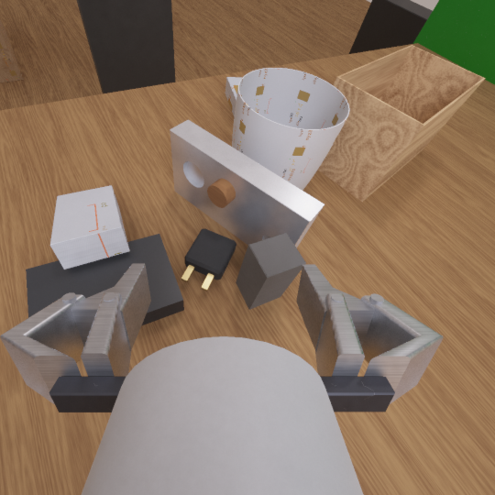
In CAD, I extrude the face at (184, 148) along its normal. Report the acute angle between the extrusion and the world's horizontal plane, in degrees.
0
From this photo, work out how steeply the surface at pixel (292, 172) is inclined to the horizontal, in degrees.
86
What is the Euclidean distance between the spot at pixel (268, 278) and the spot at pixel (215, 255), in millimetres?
82
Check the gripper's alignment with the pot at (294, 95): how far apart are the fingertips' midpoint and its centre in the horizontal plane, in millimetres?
248
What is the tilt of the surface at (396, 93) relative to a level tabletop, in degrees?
90
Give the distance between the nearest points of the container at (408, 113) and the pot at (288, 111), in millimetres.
9
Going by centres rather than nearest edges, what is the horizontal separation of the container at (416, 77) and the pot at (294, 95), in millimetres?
182
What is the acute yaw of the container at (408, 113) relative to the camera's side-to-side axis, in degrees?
44
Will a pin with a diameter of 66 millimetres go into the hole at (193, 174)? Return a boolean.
False
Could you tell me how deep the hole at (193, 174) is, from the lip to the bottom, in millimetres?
6
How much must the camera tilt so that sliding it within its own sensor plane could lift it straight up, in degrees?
56
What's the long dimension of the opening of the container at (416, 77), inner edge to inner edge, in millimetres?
198
